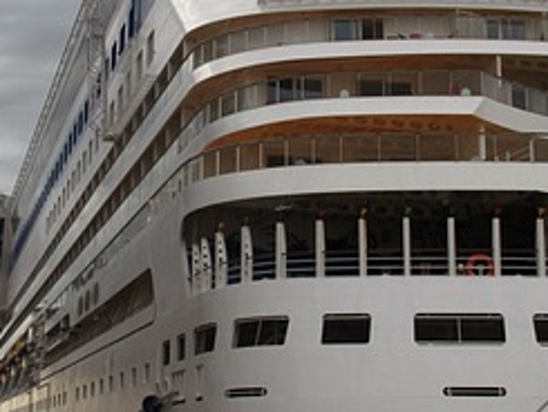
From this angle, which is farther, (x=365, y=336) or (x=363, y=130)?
(x=363, y=130)

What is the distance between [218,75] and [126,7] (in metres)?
11.3

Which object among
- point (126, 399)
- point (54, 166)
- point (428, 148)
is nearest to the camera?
point (428, 148)

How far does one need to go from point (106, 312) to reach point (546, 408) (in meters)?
17.5

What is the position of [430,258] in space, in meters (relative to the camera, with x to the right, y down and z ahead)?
(2.30, 0.77, 18.11)

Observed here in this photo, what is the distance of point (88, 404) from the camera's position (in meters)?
31.5

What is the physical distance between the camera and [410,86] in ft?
65.4

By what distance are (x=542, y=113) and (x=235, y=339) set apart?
6.07 metres

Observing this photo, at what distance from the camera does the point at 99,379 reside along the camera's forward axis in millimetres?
29637

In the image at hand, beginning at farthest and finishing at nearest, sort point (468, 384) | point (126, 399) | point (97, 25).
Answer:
point (97, 25) > point (126, 399) > point (468, 384)

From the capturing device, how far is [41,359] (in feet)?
145

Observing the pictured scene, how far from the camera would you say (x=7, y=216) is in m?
70.9

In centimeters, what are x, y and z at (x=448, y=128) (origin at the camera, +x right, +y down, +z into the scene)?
(267, -119, 1882)

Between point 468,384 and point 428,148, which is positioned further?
point 428,148

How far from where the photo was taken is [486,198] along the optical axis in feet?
58.9

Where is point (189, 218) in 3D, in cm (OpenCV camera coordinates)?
(-138, 20, 1950)

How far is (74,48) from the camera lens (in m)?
42.3

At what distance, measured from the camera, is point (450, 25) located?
20.6 m

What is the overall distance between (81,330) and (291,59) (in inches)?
704

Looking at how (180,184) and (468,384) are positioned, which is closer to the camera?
(468,384)

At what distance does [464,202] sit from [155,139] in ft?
28.5

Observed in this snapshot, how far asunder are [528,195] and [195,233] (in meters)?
5.41

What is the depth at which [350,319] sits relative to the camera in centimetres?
1531
